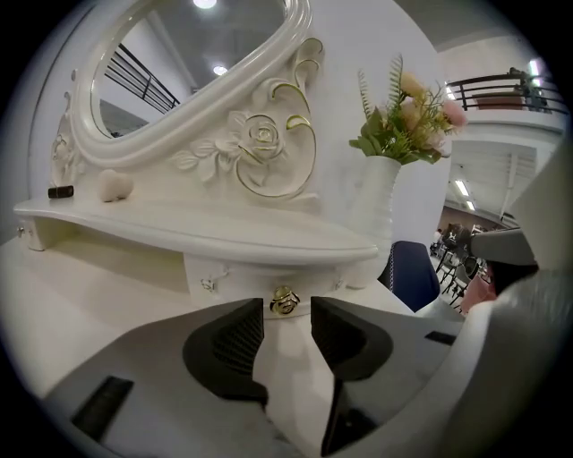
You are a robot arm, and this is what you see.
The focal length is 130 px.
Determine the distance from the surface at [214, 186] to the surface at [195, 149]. Close to 5.2 centimetres.
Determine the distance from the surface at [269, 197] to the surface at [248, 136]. Close to 8.1 centimetres.
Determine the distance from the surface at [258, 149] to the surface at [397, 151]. Close to 15.8 centimetres.
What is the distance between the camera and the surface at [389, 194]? Approximately 12.9 centimetres.
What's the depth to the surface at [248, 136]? It's roughly 14.2 centimetres from the lens.
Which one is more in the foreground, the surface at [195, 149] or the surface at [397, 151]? The surface at [397, 151] sits closer.
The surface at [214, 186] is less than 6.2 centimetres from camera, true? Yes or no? no
